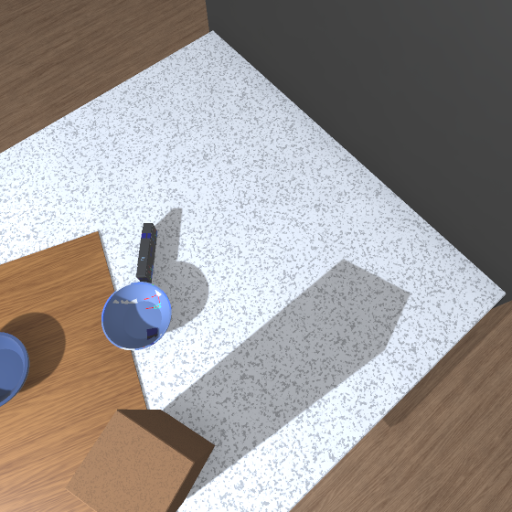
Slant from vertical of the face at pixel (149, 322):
90°
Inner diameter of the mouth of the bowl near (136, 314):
0.079m
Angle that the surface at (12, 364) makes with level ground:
0°
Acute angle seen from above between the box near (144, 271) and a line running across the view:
89°
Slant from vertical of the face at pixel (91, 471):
90°
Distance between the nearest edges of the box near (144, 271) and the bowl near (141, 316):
0.009m
